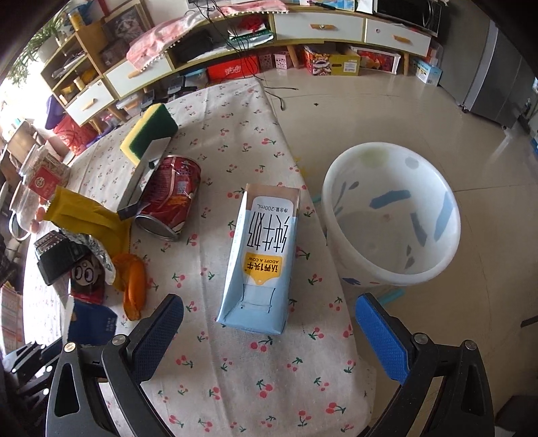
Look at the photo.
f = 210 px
How wide is the carton at pixel (x=255, y=299) from the gripper's point of view?
A: 7.9 centimeters
B: 4.8 centimeters
C: 2.9 centimeters
D: 13.1 centimeters
Answer: B
